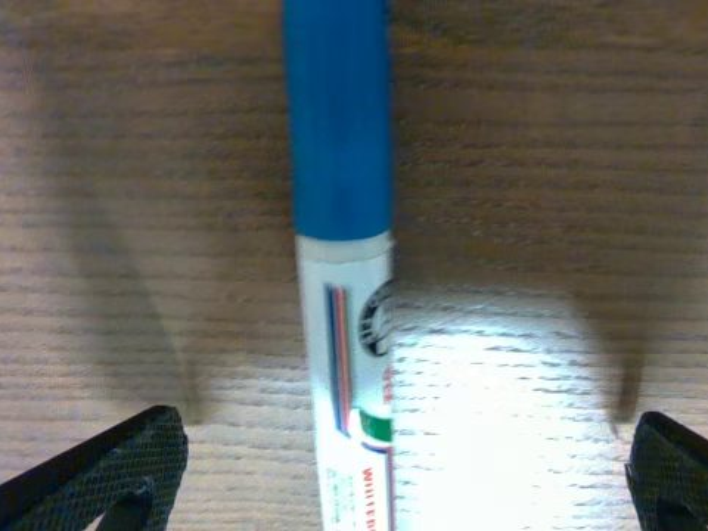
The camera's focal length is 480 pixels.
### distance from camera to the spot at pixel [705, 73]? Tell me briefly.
Somewhere near 0.071 m.

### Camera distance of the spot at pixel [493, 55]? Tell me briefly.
0.075 m.

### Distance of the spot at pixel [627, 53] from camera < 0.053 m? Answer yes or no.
No.

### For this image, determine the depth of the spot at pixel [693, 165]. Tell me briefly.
0.077 m, roughly.

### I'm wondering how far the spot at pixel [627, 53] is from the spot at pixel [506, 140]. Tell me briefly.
The distance is about 0.023 m.

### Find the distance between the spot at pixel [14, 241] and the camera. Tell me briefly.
Close to 0.096 m.

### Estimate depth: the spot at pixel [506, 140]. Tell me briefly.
Looks like 0.079 m.

